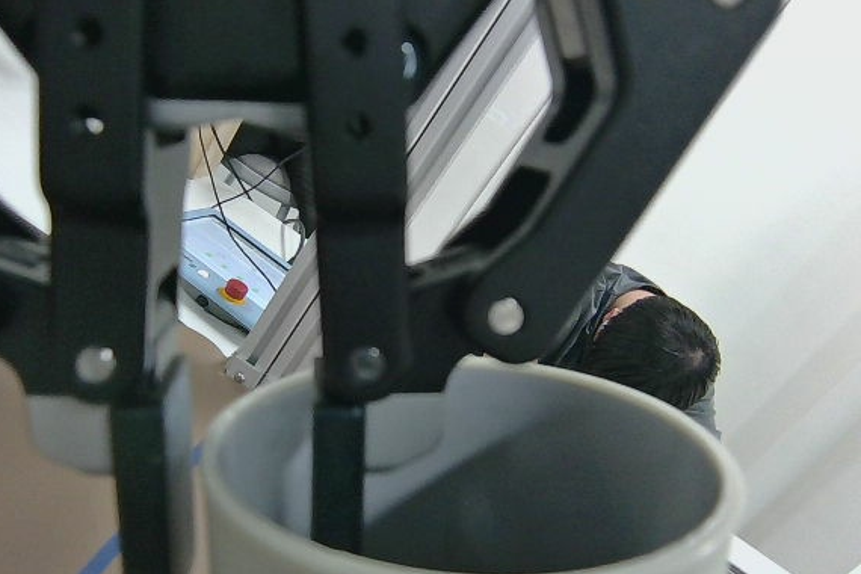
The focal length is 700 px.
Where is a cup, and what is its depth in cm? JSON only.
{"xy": [553, 514], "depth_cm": 15.0}
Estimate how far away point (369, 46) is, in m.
0.087
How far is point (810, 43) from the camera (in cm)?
213.2
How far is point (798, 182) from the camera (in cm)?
225.4
